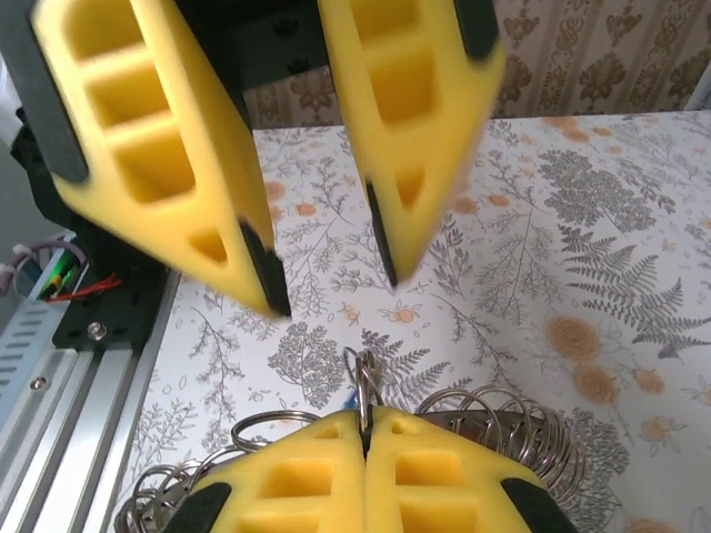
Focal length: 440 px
> Can you measure pixel (x=157, y=491) to pixel (x=60, y=333)?
[A] 16 cm
[B] 23 cm
[A] 16 cm
> How far apart, point to point, are pixel (x=574, y=134) and pixel (x=640, y=203)?
[A] 48 cm
[B] 15 cm
[C] 8 cm
[D] 27 cm
[B] 15 cm
> quick q: pixel (x=574, y=134) farther from cam than pixel (x=257, y=441)?
[A] No
[B] Yes
[B] Yes
